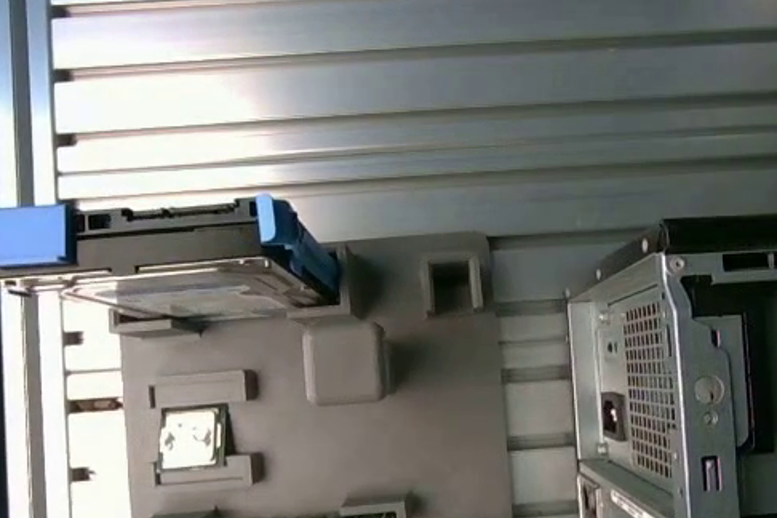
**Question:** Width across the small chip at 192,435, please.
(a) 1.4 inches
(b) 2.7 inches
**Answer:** (a)

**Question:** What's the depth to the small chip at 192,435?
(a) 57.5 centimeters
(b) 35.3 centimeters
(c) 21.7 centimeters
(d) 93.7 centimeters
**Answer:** (b)

